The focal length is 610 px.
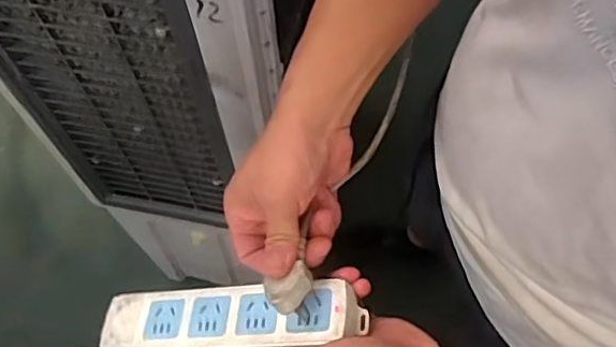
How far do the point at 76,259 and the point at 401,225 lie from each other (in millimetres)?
761

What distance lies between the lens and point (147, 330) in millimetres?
489

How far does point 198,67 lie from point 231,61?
3.6 cm

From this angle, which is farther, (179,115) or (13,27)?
(179,115)

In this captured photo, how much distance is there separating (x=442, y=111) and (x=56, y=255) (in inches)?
43.54

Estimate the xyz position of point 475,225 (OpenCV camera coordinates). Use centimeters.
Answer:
(11.7, 3.6, 42.7)

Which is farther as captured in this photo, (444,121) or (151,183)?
(151,183)

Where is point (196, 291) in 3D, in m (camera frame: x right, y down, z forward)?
(-0.092, 0.098, 0.499)

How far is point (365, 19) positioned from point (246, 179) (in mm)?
143

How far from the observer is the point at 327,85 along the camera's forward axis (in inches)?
17.42

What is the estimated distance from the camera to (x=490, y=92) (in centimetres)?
37.4

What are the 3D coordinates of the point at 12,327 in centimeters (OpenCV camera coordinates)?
(-67.8, 35.2, 136.3)

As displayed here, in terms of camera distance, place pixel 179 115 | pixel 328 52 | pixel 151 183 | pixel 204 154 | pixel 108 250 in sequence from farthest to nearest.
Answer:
pixel 108 250 > pixel 151 183 > pixel 204 154 > pixel 179 115 > pixel 328 52

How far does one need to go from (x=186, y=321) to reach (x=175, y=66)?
29.3 centimetres

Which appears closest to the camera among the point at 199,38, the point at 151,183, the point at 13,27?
the point at 199,38

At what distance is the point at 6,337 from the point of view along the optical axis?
54.03 inches

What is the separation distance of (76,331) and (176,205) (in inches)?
25.25

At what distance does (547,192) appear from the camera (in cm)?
34.0

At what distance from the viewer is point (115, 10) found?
0.589 meters

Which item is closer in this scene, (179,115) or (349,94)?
(349,94)

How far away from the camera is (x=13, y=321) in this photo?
135.8 centimetres

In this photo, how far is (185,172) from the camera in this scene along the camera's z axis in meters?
0.869

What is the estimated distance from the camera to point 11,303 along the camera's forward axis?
4.393ft
